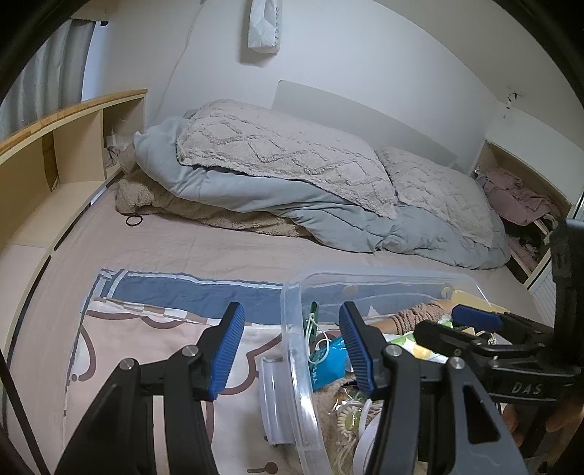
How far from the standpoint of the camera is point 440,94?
78.3 cm

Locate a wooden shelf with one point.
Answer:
(66, 145)

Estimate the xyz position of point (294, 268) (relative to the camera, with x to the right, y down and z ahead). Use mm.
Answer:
(10, 45, 538)

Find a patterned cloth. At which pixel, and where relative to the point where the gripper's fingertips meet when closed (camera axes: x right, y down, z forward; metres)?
[164,329], offset (-0.199, 0.091, 0.172)

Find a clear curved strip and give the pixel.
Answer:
[272,402]

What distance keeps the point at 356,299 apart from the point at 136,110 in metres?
1.056

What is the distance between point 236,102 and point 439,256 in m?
0.965

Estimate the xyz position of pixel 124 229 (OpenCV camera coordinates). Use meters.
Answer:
(-0.422, -0.053, 0.457)

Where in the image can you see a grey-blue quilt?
[292, 204]

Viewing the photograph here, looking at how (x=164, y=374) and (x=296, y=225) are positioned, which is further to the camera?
(x=296, y=225)

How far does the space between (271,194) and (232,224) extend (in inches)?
5.37

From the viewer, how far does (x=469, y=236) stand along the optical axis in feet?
2.596

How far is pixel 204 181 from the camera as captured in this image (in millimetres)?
494

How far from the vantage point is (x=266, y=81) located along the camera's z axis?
71.8 centimetres

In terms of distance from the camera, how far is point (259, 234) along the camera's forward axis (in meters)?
0.608

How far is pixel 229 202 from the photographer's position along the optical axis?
526 millimetres

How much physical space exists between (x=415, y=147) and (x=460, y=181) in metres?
0.313

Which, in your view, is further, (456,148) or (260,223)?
(456,148)

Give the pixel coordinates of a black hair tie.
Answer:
(134, 219)

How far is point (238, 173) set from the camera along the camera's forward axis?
1.749 ft

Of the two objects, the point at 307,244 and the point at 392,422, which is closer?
the point at 392,422

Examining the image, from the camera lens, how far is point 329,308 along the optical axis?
0.893 feet
